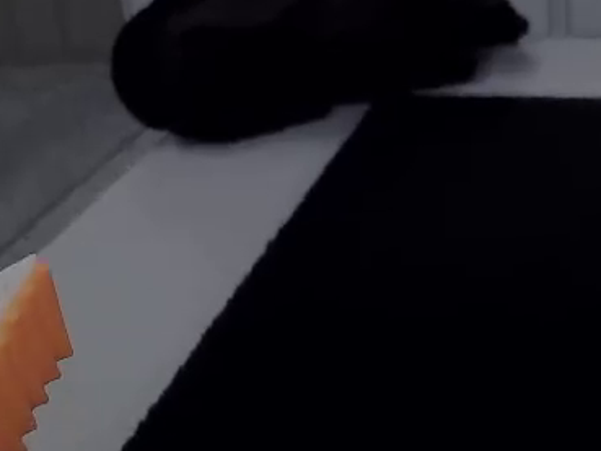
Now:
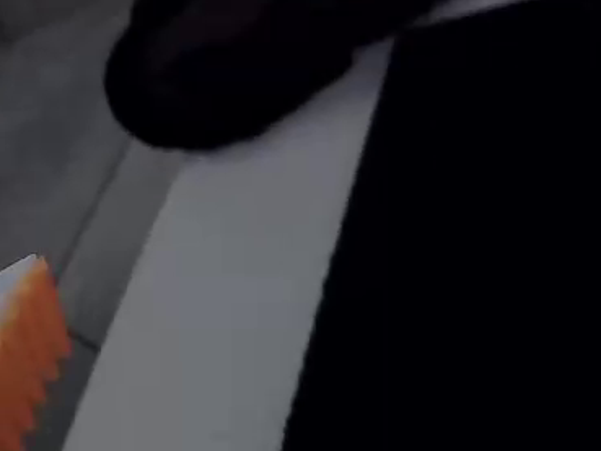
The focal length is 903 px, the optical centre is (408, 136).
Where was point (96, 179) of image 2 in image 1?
[18, 216]
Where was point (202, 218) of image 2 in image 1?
[163, 180]
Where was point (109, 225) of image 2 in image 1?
[17, 257]
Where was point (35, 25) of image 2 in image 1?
[3, 68]
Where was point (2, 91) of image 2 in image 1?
out of view
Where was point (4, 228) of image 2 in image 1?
out of view
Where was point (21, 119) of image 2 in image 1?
out of view
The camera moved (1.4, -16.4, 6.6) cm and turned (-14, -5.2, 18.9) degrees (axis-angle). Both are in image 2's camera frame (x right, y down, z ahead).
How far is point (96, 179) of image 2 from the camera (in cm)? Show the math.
In image 1: (18, 216)
Lens distortion: too large to triangulate
Depth ≈ 251.3 cm
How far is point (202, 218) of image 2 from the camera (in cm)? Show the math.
In image 1: (163, 180)
Lens distortion: too large to triangulate
Depth ≈ 74.1 cm
